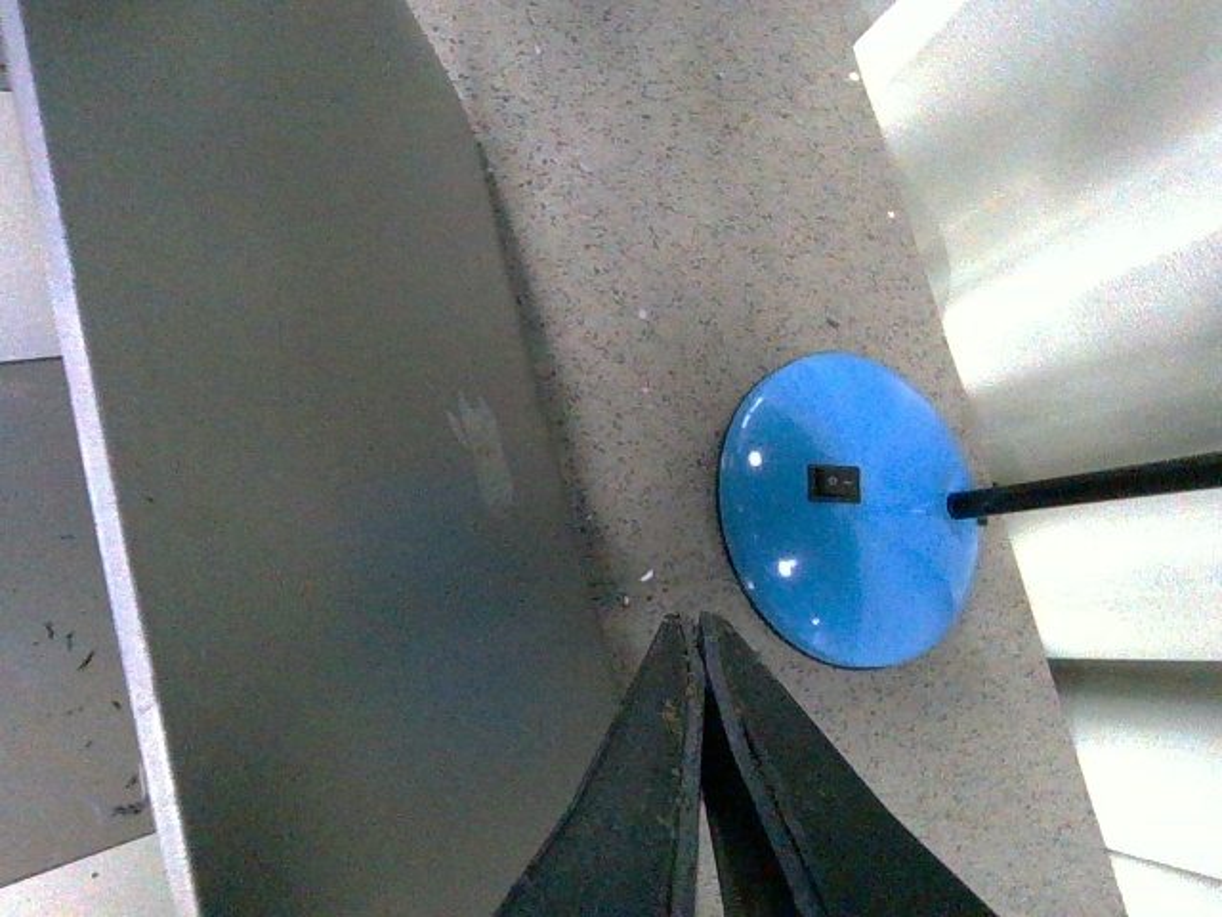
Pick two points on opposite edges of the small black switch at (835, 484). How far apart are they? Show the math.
Real size ≈ 2.1 cm
Opposite edges: (808, 484), (860, 484)
Apparent size = 860 - 808 = 52 px
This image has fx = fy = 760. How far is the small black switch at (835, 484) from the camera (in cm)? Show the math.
Depth = focal length × real size / apparent size = 760 × 2.1 / 52 = 30.7 cm
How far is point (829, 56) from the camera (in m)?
0.41
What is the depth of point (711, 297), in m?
0.34
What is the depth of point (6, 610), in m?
0.20
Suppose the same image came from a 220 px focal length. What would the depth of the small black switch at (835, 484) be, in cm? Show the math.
Depth = focal length × real size / apparent size = 220 × 2.1 / 52 = 8.9 cm
